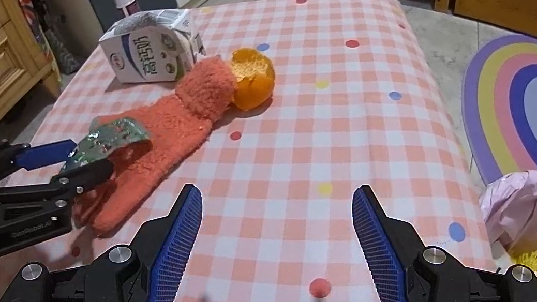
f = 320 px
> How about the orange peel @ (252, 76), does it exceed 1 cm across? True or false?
true
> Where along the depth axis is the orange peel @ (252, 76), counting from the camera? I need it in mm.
It's about 258 mm away.
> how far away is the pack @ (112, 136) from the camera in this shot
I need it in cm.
It's 23.1 cm away.
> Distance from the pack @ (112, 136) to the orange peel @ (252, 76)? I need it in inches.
About 4.9 in apart.
